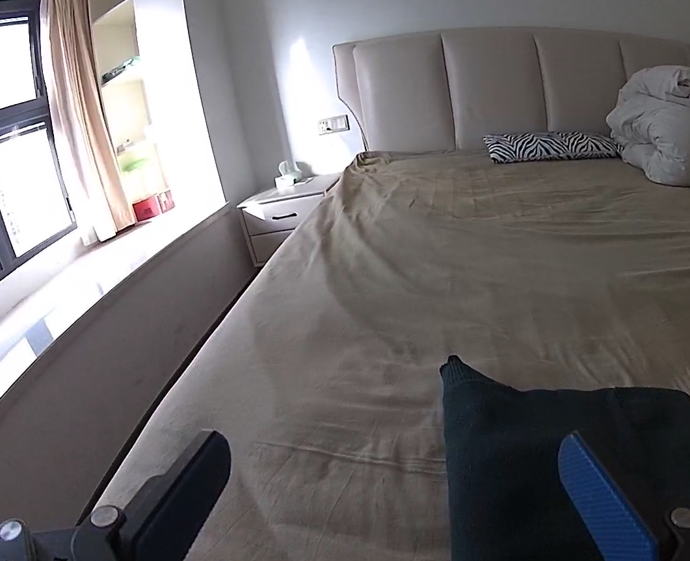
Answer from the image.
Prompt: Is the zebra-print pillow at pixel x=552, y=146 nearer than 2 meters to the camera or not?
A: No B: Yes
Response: B

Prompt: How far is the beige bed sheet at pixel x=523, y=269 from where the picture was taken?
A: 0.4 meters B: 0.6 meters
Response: B

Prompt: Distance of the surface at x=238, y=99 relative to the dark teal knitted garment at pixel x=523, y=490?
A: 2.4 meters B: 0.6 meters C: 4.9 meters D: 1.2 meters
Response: A

